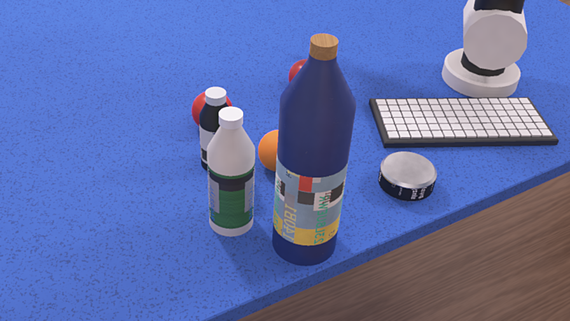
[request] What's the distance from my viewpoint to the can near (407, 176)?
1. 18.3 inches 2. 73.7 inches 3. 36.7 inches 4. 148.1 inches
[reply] 3.
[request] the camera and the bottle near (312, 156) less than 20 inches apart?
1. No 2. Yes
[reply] 1.
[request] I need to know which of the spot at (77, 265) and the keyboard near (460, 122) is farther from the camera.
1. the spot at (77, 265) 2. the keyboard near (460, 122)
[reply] 2.
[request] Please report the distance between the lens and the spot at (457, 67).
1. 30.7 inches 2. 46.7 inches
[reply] 2.
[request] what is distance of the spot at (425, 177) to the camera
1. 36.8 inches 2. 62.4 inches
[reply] 1.
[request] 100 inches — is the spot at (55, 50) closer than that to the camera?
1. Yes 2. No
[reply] 1.
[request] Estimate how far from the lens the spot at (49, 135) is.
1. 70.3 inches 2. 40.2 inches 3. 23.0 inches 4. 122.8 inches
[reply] 2.
